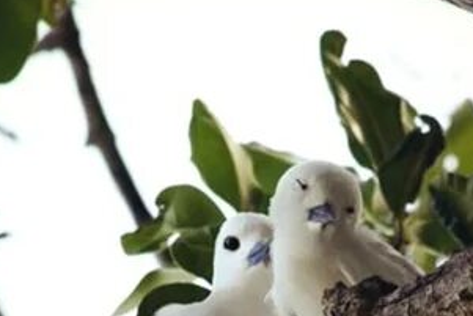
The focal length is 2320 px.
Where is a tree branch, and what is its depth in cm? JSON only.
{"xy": [96, 113], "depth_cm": 177.1}
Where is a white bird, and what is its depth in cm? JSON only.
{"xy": [351, 261], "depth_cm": 137.3}
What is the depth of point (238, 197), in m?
1.592
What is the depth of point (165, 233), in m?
1.576
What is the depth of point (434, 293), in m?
1.123
